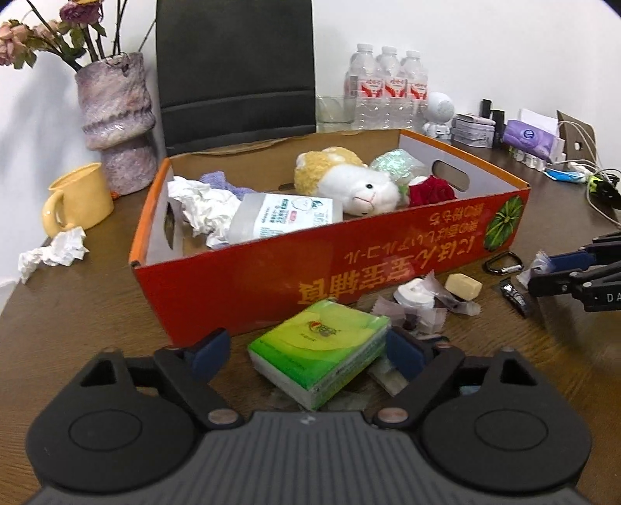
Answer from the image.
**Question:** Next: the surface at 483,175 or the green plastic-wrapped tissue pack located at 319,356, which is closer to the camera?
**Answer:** the green plastic-wrapped tissue pack located at 319,356

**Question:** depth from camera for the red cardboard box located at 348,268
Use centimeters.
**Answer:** roughly 18.0cm

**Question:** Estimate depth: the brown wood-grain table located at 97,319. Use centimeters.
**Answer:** roughly 19.6cm

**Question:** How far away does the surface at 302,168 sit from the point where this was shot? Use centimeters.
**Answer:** roughly 30.6cm

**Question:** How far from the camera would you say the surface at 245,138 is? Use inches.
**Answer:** roughly 17.3in

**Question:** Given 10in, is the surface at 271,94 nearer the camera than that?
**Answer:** no

